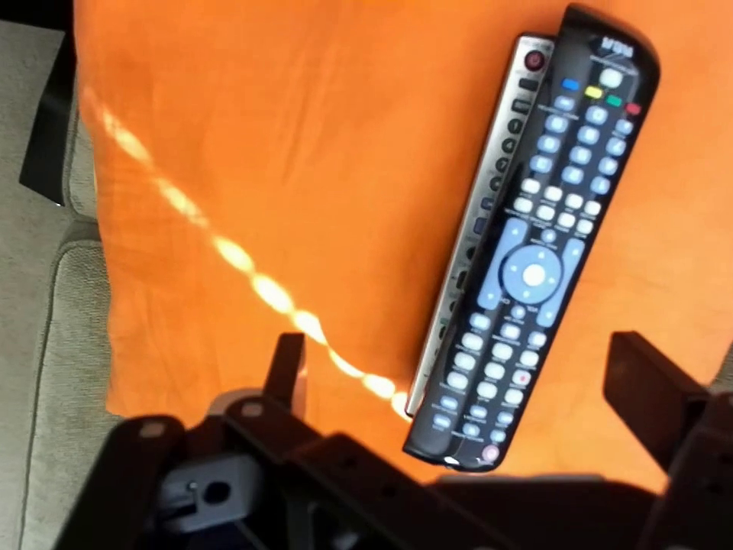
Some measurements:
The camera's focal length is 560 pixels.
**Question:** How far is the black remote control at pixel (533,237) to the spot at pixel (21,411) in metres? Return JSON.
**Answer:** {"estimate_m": 1.178}

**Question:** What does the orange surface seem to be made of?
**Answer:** It seems to be made of woven cloth.

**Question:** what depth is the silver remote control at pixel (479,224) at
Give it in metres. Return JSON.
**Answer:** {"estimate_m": 0.259}

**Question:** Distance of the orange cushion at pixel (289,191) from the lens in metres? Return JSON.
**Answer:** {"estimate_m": 0.270}

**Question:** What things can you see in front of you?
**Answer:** Two remote controls, orange fabric, grey upholstery

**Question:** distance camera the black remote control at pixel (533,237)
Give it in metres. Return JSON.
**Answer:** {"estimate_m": 0.241}

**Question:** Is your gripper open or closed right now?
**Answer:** It's open

